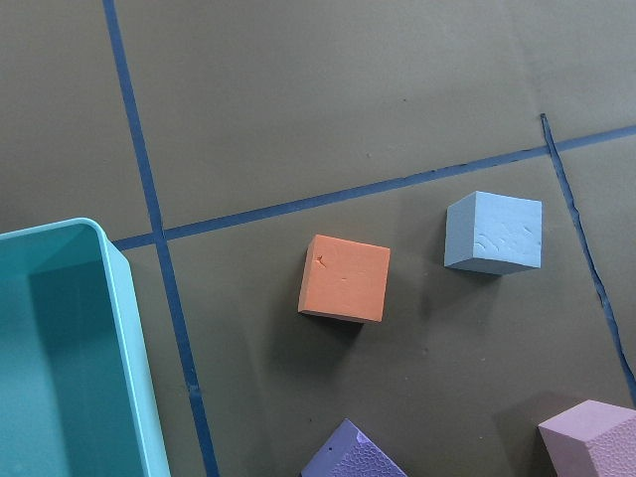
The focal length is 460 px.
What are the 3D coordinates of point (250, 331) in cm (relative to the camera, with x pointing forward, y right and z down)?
(40.3, -5.9, 7.9)

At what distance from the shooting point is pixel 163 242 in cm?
40.5

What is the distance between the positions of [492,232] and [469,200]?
3.5cm

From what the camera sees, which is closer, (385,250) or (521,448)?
(385,250)

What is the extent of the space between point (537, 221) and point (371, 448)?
23.4 cm

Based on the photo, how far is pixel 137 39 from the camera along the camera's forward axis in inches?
17.06

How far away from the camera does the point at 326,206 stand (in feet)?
1.421

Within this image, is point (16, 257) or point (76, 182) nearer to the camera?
point (16, 257)

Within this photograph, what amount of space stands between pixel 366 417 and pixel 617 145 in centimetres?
39.0

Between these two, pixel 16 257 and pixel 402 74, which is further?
pixel 402 74

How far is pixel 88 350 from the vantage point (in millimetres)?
379

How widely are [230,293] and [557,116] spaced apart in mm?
385

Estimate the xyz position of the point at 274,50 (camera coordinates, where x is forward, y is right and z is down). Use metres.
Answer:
(0.453, -0.043, -0.187)

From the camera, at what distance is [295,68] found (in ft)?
1.485

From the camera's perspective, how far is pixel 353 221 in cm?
43.4

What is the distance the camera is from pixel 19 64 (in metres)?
0.413

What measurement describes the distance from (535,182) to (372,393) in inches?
10.54

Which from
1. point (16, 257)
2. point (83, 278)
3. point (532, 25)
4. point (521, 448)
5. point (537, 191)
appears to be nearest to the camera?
point (16, 257)

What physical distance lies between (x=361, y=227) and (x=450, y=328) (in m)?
0.126

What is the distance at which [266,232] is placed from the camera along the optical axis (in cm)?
42.0

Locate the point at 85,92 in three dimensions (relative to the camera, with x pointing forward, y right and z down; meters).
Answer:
(0.417, -0.210, -0.134)

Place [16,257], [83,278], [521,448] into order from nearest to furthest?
[16,257] < [83,278] < [521,448]

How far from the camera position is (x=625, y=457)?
368 mm
